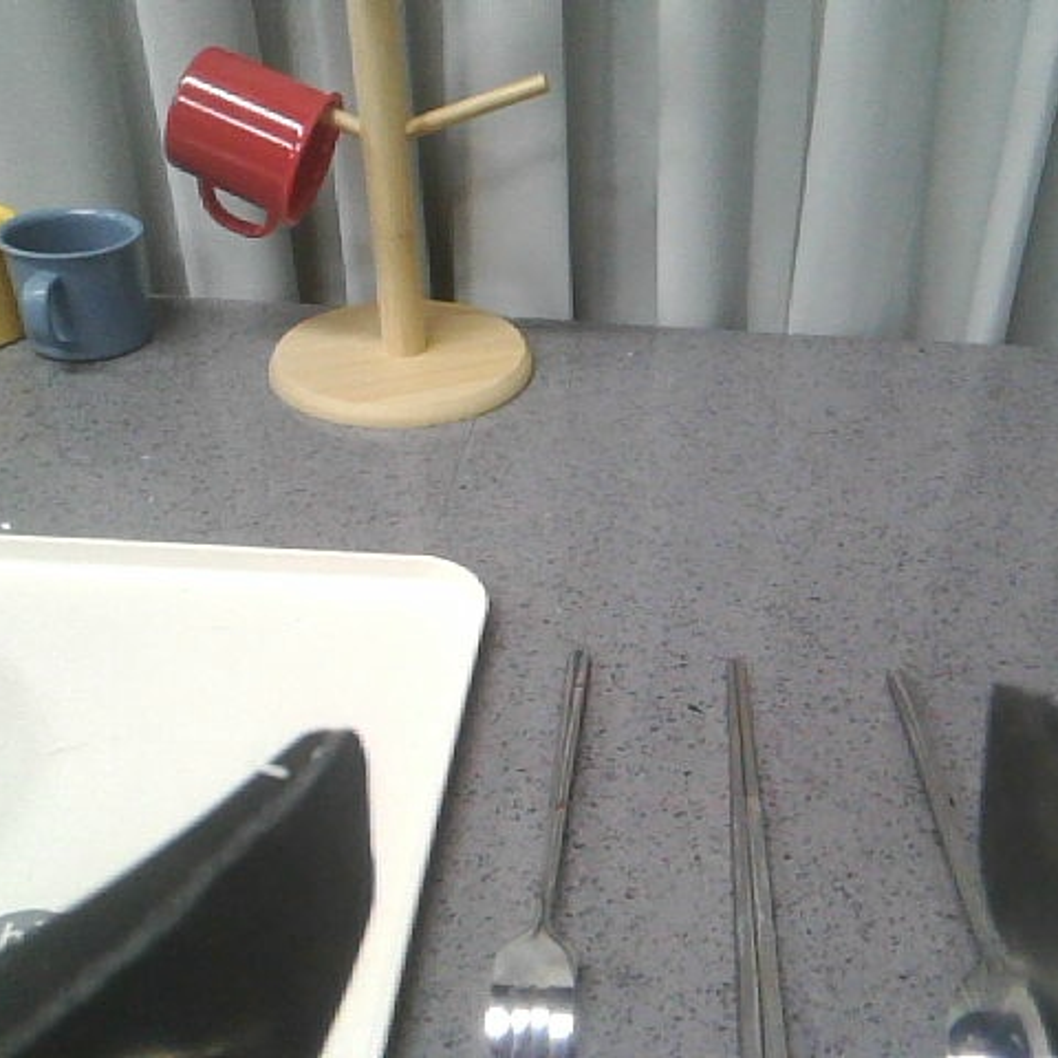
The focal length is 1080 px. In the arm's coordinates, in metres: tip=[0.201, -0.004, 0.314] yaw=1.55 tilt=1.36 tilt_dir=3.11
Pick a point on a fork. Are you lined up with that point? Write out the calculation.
Fork: at (530, 1015)
Going straight down, the gripper lands: below the image
Offset right in the image ≈ -0.043 m
Offset up in the image ≈ 0.106 m
Image right, in the arm's axes = (cos(yaw), sin(yaw)) = (cos(1.55), sin(1.55)) = (0.021, 1.000)
Image up, in the arm's axes = (-sin(yaw), cos(yaw)) = (-1.000, 0.021)
Move = offset right × image right + offset up × image up = -0.043 × (0.021, 1.000) + 0.106 × (-1.000, 0.021) = (-0.107, -0.041) m
Goal = tip + move = (0.201, -0.004) + (-0.107, -0.041) = (0.094, -0.045) m
Distance to move = √((-0.107)² + (-0.041)²) = 0.115 m
Lined up (within 0.02 m)? 0.115 ≥ 0.02, so no
